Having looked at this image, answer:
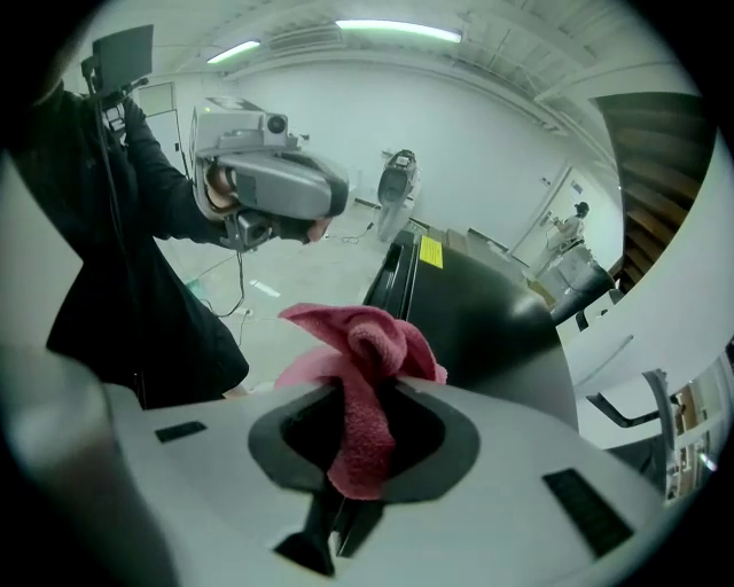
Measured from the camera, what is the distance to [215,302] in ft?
4.82

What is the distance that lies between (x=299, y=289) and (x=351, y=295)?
551 mm

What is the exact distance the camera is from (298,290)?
1.76 meters

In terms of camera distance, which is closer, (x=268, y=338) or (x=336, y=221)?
(x=268, y=338)

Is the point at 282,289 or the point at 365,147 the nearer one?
the point at 282,289

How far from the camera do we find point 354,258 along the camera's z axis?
2.24m

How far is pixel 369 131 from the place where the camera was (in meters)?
2.39

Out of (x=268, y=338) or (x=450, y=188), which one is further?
(x=450, y=188)

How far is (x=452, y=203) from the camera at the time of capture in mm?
2783

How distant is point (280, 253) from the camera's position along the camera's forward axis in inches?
80.55

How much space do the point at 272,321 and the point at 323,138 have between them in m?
3.45

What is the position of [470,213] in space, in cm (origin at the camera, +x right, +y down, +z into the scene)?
(199.1, -144.5, 277.3)

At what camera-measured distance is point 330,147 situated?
2769 millimetres

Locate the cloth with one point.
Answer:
[365,345]

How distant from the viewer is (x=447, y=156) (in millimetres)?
2285

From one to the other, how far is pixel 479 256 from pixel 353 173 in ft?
9.09

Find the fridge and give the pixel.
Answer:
[482, 322]

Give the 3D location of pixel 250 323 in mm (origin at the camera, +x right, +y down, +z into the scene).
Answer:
(-1046, 301, 1431)

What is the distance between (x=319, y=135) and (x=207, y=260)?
3012 mm
